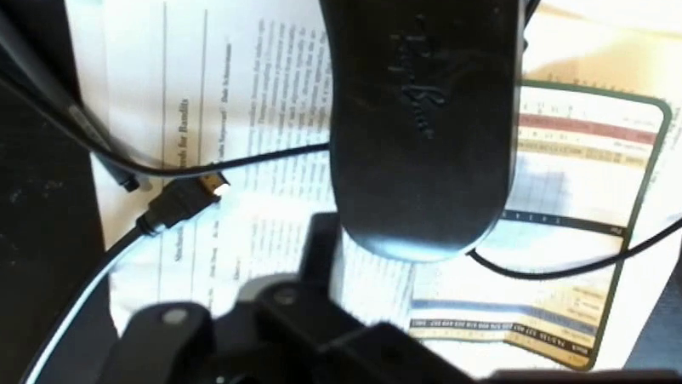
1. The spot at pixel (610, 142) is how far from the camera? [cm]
about 27.6 cm
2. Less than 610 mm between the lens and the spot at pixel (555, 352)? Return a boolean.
true
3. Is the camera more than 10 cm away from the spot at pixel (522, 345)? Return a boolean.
true
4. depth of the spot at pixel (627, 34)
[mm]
about 252 mm
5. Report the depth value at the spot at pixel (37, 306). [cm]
about 34.9 cm
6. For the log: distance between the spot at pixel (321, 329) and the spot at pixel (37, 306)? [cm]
about 29.1 cm
